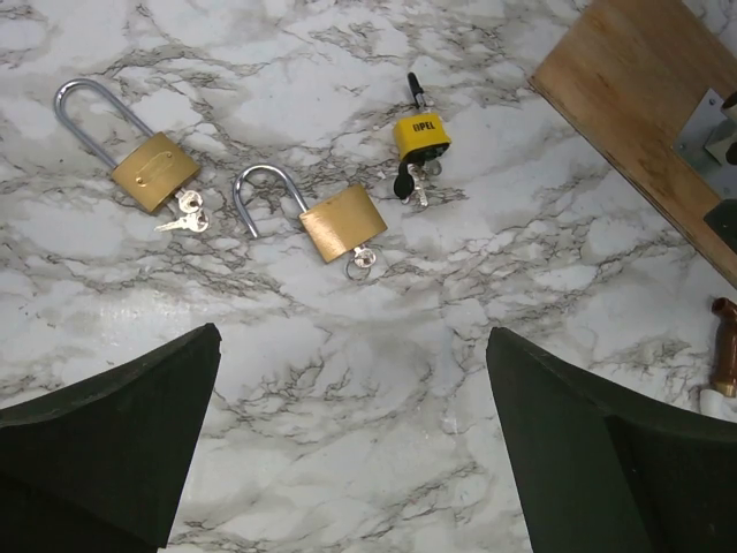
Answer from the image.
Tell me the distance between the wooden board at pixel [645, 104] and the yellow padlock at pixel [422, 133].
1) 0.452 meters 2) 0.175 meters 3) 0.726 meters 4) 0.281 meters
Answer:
4)
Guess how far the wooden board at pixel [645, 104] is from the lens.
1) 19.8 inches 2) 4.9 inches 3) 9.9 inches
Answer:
1)
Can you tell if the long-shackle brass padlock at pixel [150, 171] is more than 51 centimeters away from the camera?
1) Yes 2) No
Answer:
2)
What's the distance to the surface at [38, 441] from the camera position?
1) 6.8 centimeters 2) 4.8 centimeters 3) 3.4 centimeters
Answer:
1)
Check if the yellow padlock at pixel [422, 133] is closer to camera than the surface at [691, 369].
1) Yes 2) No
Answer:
1)
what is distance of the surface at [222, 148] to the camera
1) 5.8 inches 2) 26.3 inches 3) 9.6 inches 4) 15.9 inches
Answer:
4)
